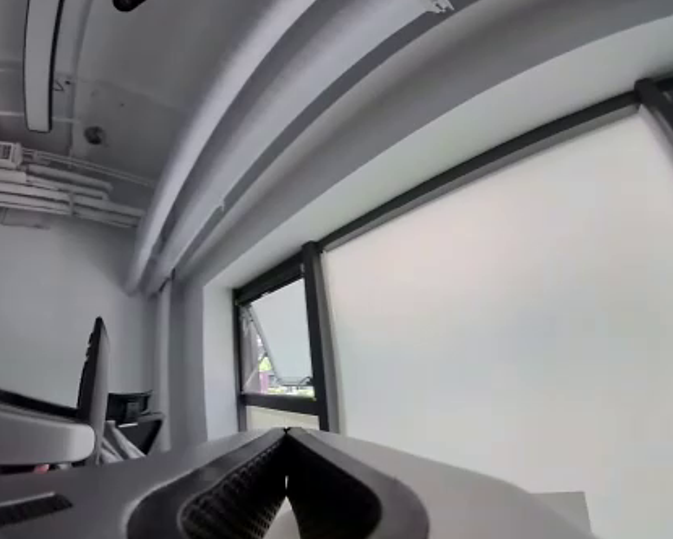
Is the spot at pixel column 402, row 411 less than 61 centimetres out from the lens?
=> no
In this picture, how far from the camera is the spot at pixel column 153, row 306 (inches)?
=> 84.5
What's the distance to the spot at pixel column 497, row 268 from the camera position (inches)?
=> 32.7
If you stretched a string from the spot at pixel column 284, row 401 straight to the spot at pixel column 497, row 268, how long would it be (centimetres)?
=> 125.4
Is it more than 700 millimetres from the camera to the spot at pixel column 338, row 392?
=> yes
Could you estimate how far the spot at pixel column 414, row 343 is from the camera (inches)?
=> 38.1
